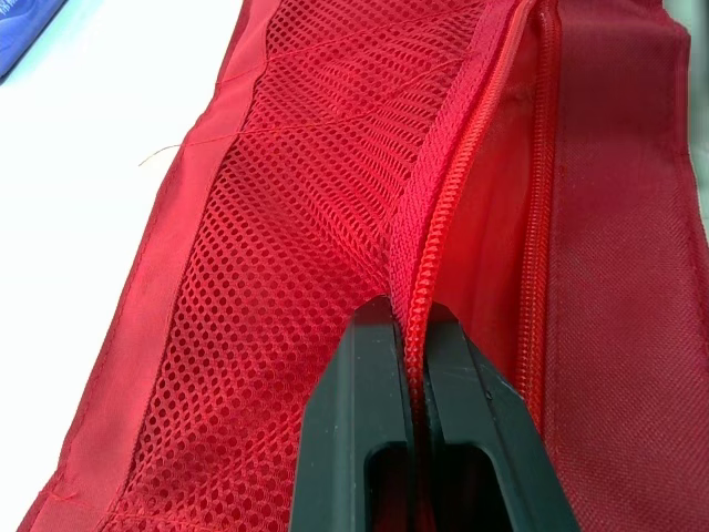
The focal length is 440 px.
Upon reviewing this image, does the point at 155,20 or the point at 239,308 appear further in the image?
the point at 155,20

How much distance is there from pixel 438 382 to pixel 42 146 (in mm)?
283

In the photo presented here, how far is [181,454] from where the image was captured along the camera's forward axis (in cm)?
10.5

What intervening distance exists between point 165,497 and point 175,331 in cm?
4.2

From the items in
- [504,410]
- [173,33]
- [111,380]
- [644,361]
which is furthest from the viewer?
[173,33]

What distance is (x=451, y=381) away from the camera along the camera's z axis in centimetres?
6.4

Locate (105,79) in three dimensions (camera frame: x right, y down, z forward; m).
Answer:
(-0.150, -0.113, 0.259)

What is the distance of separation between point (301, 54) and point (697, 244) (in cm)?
13.7

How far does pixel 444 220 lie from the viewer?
0.265 feet

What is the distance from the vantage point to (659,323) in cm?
10.0

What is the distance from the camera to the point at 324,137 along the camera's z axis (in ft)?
0.45

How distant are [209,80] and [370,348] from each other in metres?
0.19

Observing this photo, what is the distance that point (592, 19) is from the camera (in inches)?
5.32

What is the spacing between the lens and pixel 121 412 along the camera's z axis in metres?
0.12

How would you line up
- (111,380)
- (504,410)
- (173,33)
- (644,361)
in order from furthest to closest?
(173,33), (111,380), (644,361), (504,410)

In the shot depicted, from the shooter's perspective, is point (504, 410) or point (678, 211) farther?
point (678, 211)

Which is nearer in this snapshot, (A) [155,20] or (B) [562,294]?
(B) [562,294]

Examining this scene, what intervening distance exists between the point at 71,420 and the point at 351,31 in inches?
6.43

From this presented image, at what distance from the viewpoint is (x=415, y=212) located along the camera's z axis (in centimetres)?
8.9

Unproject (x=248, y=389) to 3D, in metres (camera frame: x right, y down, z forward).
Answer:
(-0.026, 0.030, 0.107)

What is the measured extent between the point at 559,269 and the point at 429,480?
0.218ft

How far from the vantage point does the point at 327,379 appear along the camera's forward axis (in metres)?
0.07

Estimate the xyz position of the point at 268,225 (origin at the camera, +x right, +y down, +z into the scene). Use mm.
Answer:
(-25, -12, 128)
